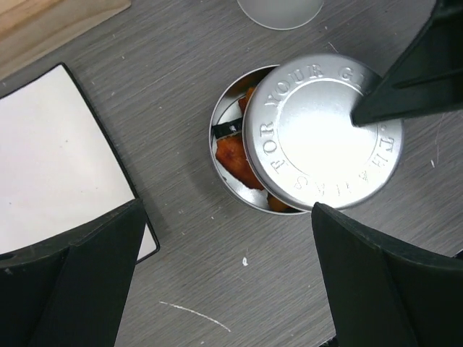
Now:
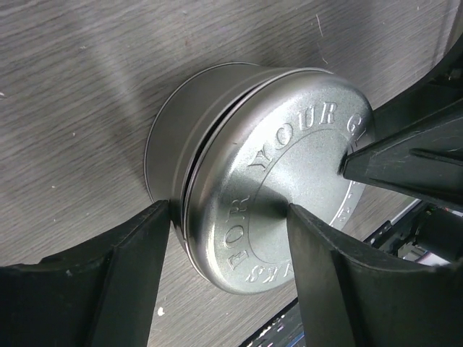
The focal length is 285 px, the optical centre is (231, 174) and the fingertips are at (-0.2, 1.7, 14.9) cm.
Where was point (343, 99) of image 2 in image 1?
[324, 61]
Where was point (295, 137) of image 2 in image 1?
[293, 87]
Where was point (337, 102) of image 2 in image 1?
[319, 63]
